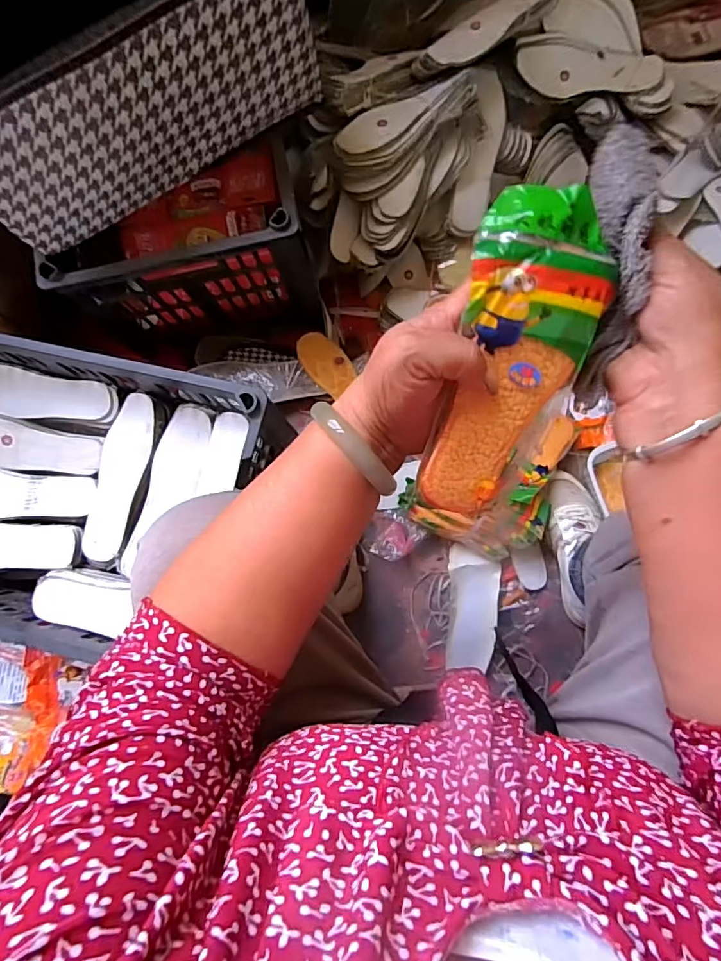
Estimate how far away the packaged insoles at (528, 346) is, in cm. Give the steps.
Edges: (571, 186), (481, 554)
Real size ≈ 22.6 cm
Apparent size = √((571 - 481)² + (554 - 186)²) = 379 px
Focal length ≈ 490 px
Distance from the camera = focal length · real size / apparent size = 490 · 22.6 / 379 = 29.2 cm
